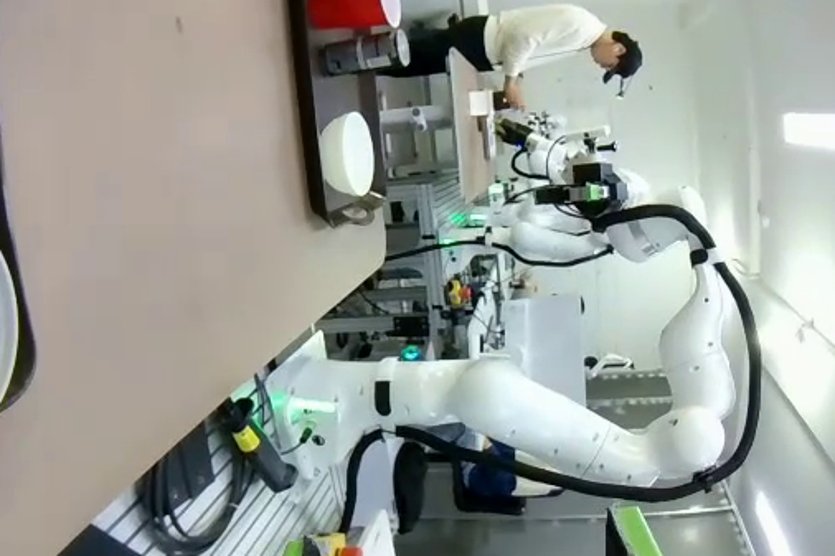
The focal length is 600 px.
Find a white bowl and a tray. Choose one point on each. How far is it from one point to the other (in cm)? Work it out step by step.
White bowl: pixel (345, 142), depth ≈ 76.8 cm
Tray: pixel (324, 96), depth ≈ 77.6 cm
Offset across the image ≈ 7.8 cm
Depth offset = 77.6 − 76.8 = 0.8 cm
Distance = √(offset across the image² + depth offset²) = √(7.8² + 0.8²) = 7.8 cm
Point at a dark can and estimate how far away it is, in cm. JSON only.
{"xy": [375, 51], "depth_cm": 76.5}
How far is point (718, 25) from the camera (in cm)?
380.4
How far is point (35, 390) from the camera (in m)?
0.33
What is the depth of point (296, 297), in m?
0.74
